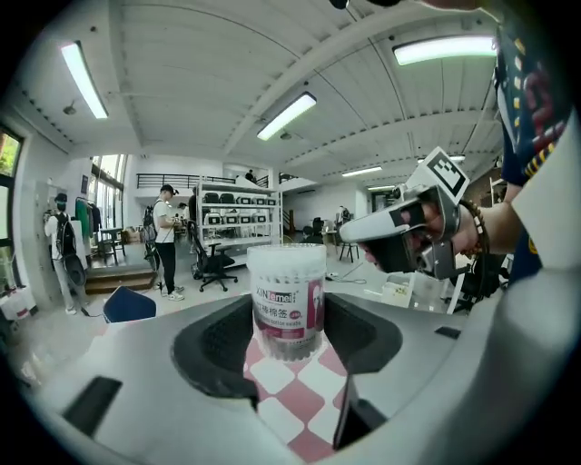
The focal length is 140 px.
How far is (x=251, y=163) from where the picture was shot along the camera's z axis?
3.58 metres

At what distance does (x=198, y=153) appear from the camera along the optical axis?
2.63 meters

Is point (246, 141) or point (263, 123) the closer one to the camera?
point (263, 123)

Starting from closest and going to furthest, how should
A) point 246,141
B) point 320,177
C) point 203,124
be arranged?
point 203,124 → point 246,141 → point 320,177

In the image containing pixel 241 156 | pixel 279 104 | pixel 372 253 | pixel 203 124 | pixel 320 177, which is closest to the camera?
pixel 372 253

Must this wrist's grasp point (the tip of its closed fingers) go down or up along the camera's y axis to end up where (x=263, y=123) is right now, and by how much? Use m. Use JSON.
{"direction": "up", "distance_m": 2.078}

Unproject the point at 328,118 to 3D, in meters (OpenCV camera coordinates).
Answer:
(0.715, -2.047, 2.046)

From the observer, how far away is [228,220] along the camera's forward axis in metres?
2.84

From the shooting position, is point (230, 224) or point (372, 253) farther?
point (230, 224)

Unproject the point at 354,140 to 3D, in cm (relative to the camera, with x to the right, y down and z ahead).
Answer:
(149.6, -206.2, 263.0)

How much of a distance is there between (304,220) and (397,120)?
16.601 feet

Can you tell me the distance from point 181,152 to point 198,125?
86.0cm

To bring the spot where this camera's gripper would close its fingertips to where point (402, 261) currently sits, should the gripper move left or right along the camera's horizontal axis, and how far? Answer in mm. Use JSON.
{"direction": "right", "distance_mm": 160}

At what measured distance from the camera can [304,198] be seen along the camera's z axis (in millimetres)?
6368

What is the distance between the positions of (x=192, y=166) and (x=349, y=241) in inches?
346.84

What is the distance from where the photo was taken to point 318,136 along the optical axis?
2697mm

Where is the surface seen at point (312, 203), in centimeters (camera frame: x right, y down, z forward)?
(110.2, -123.4, 624.6)

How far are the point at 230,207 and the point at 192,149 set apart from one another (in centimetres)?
168.0

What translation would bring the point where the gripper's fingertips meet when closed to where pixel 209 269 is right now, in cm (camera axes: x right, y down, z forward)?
(-128.2, 57.0, 186.2)

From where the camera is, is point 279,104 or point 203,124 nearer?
point 279,104

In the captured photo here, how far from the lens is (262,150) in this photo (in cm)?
330.6

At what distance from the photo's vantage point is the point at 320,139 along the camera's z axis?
2.80 m

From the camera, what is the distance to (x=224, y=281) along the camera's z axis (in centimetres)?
237.0

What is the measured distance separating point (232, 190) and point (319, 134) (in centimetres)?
233.5

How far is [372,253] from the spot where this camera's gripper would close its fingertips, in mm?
134

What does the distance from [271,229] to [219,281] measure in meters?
2.23

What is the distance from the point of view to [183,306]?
1498 mm
